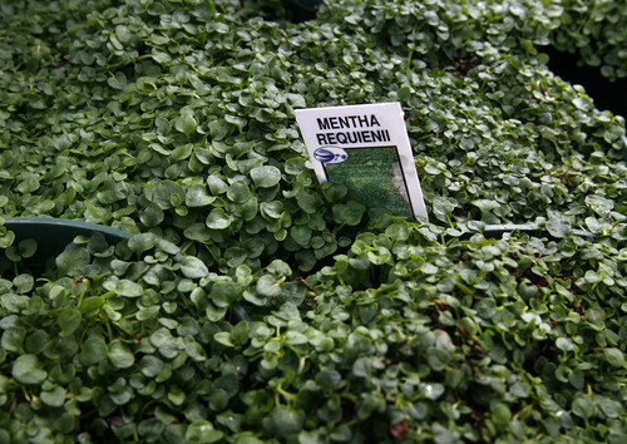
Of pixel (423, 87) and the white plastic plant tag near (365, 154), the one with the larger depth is pixel (423, 87).
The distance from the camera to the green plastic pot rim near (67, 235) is 0.44 m.
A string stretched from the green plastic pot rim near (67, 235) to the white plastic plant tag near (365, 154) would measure 0.15 m.
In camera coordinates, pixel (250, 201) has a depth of 0.46 m.
